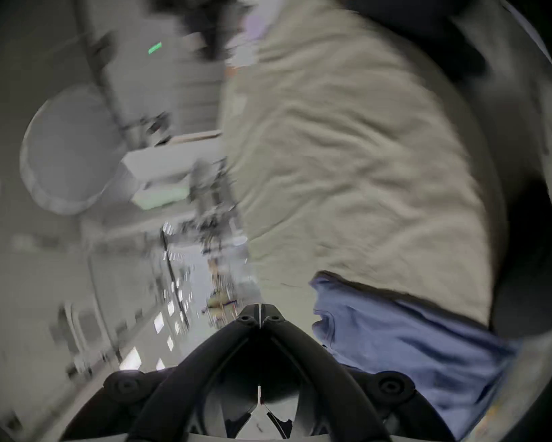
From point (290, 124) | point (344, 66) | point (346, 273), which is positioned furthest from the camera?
point (290, 124)

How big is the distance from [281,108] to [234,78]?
516 mm

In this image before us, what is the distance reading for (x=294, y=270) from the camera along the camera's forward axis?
2.074ft

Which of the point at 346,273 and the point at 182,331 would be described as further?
the point at 182,331

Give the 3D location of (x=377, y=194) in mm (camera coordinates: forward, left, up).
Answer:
(276, -160, 41)

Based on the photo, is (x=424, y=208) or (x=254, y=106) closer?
(x=424, y=208)

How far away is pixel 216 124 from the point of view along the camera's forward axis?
3.987 feet

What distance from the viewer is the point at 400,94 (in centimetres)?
18.9

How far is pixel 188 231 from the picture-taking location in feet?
24.878

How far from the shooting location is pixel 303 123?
1.351 ft

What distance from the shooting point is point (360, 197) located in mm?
311

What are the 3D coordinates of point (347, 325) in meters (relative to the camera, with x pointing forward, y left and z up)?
(0.385, -0.169, -0.239)

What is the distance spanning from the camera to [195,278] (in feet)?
23.629

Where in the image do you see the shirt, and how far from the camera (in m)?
[402, 347], 0.243 m

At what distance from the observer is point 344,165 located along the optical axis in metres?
0.330

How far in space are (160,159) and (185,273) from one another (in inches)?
224.22

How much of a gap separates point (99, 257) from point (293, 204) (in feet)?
25.745

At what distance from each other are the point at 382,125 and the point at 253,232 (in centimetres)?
85.8
